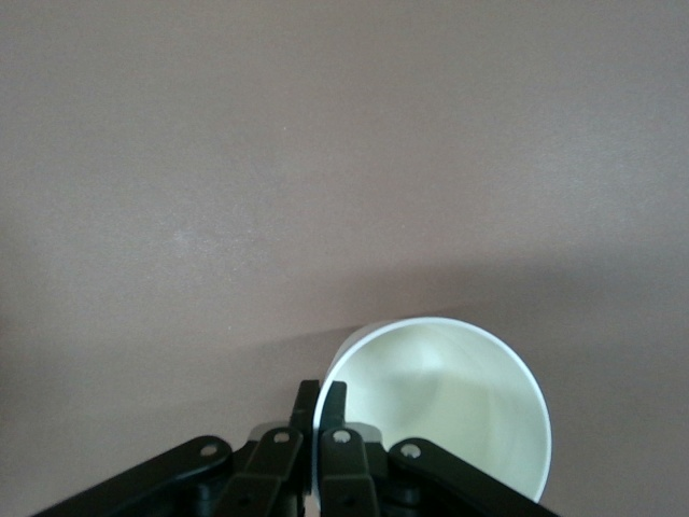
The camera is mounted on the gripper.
What distance separates the spot at (534, 393) from the camera?
[A] 5.9 inches
[B] 2.8 inches
A
What distance separates the spot at (614, 413) from the camera?
[A] 3.0 inches
[B] 8.7 inches
[C] 5.1 inches
B
What distance separates the spot at (72, 379) from the camera?
[A] 8.9 inches
[B] 18.2 inches
A
What distance separates the spot at (517, 394) from the camera?
[A] 6.2 inches
[B] 12.9 inches
[C] 26.9 inches
[D] 56.0 inches
A
What distance separates the spot at (104, 473) from the camera?
[A] 8.9 inches
[B] 4.1 inches
A
What distance separates the spot at (131, 24) from the camera?
[A] 8.8 inches
[B] 16.7 inches
[C] 4.7 inches
[D] 2.5 inches
A
what is distance of the spot at (484, 378) to the camera
[A] 7.0 inches
[B] 32.3 inches
[C] 15.0 inches
A
